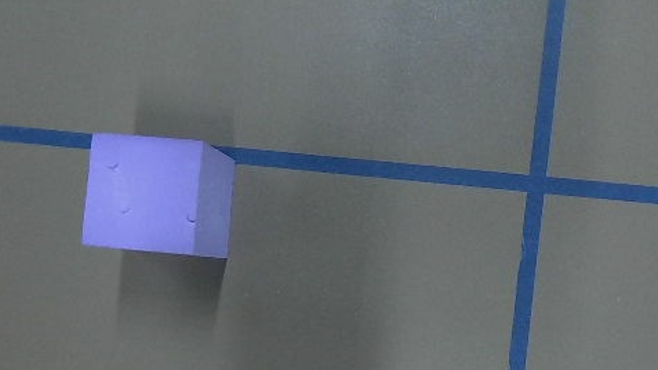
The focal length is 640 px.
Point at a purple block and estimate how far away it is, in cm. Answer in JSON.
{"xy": [156, 196], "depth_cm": 33.6}
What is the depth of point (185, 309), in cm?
39.3
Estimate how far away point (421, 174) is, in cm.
38.6
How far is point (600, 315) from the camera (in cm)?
37.5
